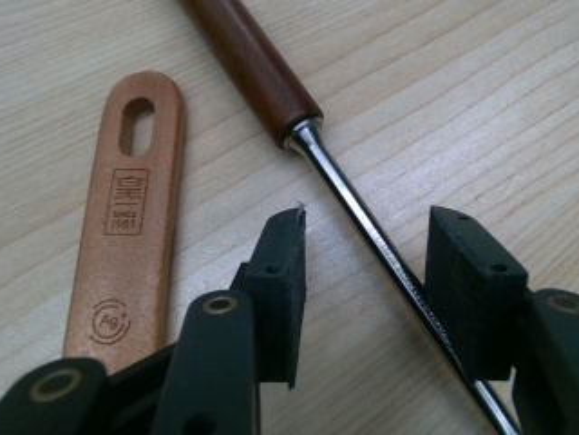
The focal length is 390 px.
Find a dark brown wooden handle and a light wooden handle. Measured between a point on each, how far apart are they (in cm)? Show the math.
Dark brown wooden handle: at (281, 104), depth ~ 11.4 cm
Light wooden handle: at (116, 319), depth ~ 10.5 cm
Gap across the image ~ 7.4 cm
Depth gap = 11.4 - 10.5 = 0.9 cm
Total distance = sqrt(gap across the image**2 + depth gap**2) = sqrt(7.4**2 + 0.9**2) = 7.5 cm
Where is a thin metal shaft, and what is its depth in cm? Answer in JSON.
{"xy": [303, 140], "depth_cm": 11.5}
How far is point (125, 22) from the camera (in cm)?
13.9
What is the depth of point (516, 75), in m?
0.137
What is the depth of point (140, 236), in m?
0.111
